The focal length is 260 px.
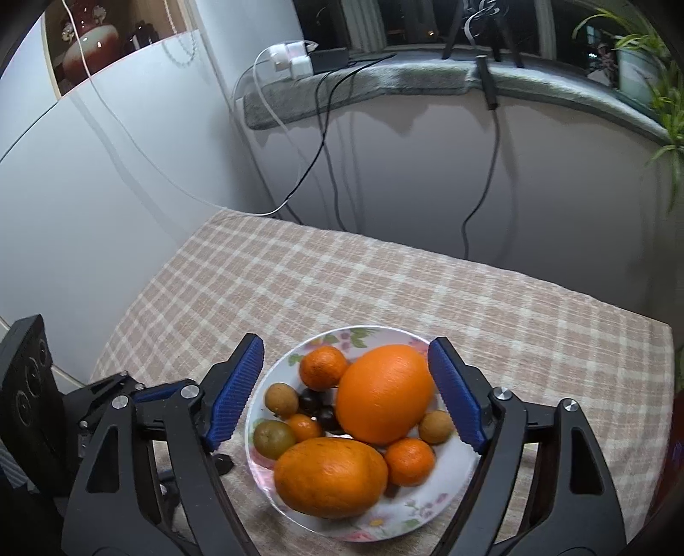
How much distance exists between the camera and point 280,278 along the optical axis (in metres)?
0.327

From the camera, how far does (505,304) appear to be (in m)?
0.231

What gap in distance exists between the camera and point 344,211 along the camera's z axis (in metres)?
0.539

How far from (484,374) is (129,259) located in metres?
0.544

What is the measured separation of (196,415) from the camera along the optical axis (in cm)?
6.4

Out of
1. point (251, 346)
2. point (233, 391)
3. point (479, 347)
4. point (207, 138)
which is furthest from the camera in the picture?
point (207, 138)

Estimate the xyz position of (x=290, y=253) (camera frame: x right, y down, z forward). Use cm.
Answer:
(-7.3, -2.3, 35.0)

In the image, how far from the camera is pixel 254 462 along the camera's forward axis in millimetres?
156

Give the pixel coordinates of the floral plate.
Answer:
(427,519)

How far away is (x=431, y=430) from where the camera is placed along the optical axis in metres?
0.146

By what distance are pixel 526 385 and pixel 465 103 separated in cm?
32.7

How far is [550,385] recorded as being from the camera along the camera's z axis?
165 mm

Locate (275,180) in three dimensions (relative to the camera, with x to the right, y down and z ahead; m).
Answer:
(-0.159, -0.209, 0.571)

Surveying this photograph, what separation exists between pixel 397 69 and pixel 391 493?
44.4cm

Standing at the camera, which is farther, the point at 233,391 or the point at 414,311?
the point at 414,311

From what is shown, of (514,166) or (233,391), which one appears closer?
(233,391)

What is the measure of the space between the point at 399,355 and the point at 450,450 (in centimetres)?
8.4

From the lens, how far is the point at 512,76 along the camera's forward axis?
7.73 inches
